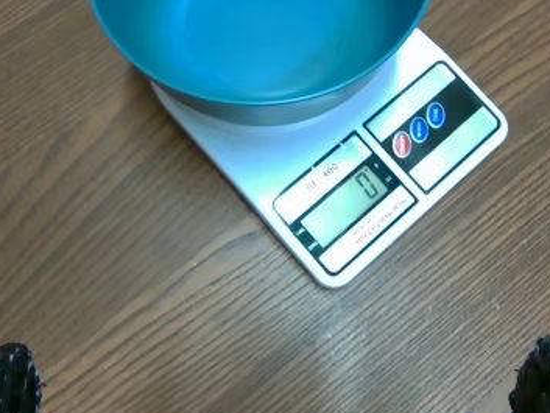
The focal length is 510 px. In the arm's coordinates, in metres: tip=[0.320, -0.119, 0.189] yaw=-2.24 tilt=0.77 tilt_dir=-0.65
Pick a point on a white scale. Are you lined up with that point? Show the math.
White scale: pixel (340, 175)
Going straight down, the gripper lands at: (290, 365)
Error right in the image ~ 0.029 m
Error up in the image ~ 0.104 m
Image right, in the arm's axes = (cos(yaw), sin(yaw)) = (cos(-2.24), sin(-2.24)) = (-0.620, -0.784)
Image up, in the arm's axes = (-sin(yaw), cos(yaw)) = (0.784, -0.620)
Move = error right * image right + error up * image up = 0.029 * (-0.620, -0.784) + 0.104 * (0.784, -0.620) = (0.064, -0.087) m
New position = tip + move = (0.320, -0.119) + (0.064, -0.087) = (0.384, -0.206) m
Distance to move = sqrt(0.064**2 + (-0.087)**2) = 0.108 m
Lined up (within 0.02 m)? 0.108 >= 0.02, so no
